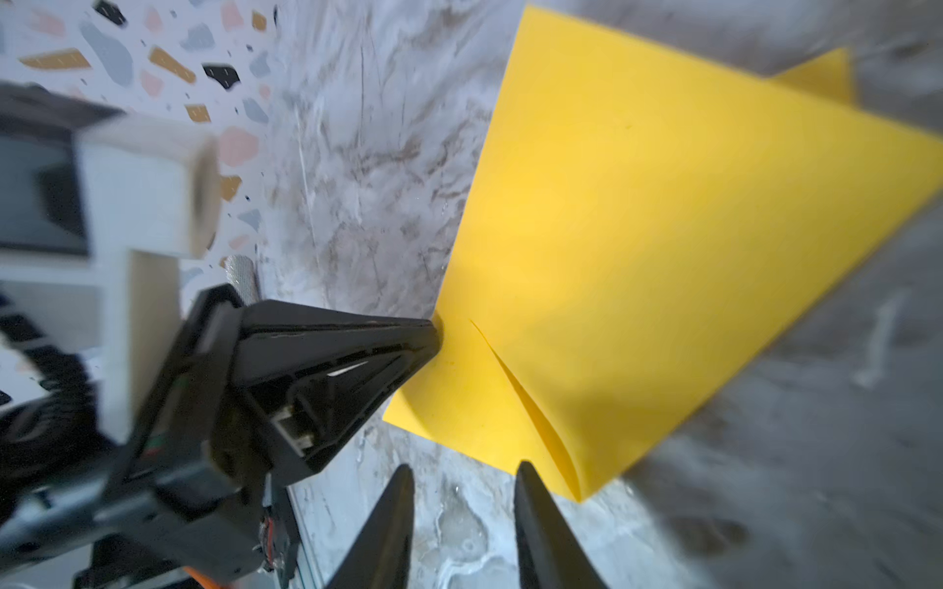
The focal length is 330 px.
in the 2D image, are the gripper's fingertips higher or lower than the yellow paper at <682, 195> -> lower
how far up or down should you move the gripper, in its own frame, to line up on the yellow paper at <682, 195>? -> up 7.1cm
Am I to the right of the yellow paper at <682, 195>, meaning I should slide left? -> no
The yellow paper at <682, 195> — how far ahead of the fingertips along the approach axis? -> roughly 1.9cm
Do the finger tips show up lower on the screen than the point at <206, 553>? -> no
